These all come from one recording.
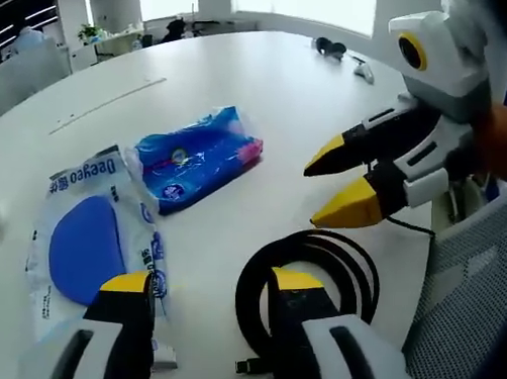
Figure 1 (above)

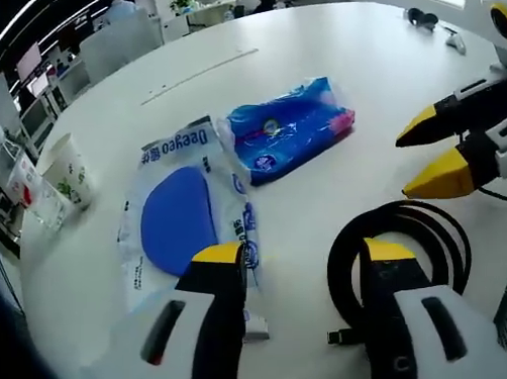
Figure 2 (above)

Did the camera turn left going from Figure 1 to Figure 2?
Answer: yes
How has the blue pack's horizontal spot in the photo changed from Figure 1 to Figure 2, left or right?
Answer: right
